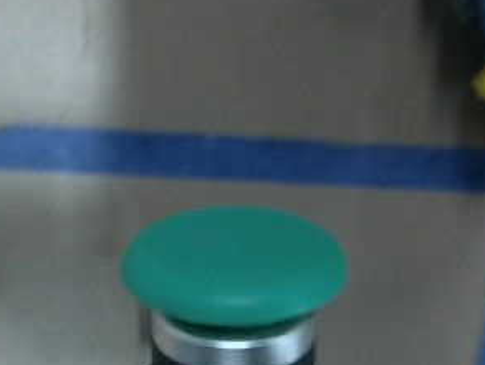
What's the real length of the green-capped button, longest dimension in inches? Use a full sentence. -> Lengthwise, the green-capped button comes in at around 1.5 inches.
